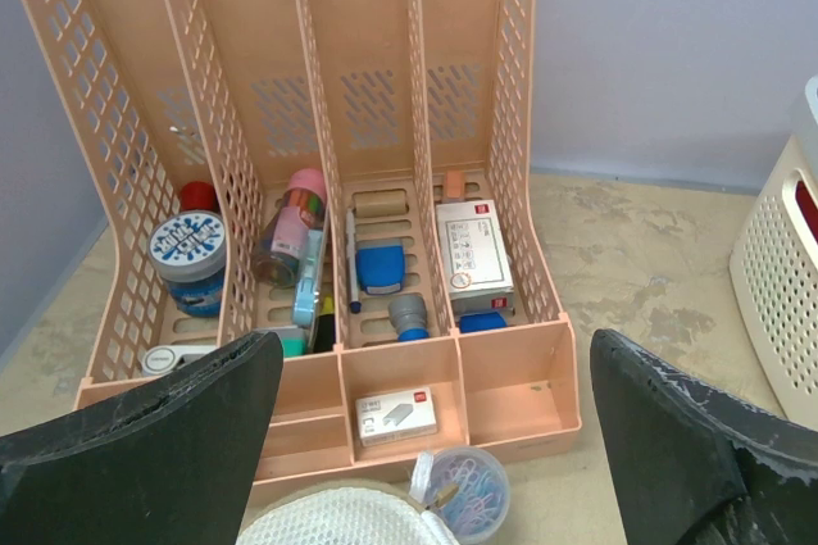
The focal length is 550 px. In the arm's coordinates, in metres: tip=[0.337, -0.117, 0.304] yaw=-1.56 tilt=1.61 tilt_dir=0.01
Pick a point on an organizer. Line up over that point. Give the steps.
Organizer: at (263, 58)
Going straight down, the gripper lands at: (427, 531)
Offset right in the picture ≈ -0.155 m
Offset up in the picture ≈ 0.357 m
Picture right, in the arm's axes = (cos(yaw), sin(yaw)) = (cos(-1.56), sin(-1.56)) = (0.011, -1.000)
Picture up, in the arm's axes = (-sin(yaw), cos(yaw)) = (1.000, 0.011)
Move = offset right × picture right + offset up × picture up = -0.155 × (0.011, -1.000) + 0.357 × (1.000, 0.011) = (0.355, 0.159) m
Goal = tip + move = (0.337, -0.117) + (0.355, 0.159) = (0.692, 0.042) m
Distance to move = √(0.355² + 0.159²) = 0.389 m
Lined up already (within 0.02 m)? 0.389 ≥ 0.02, so no
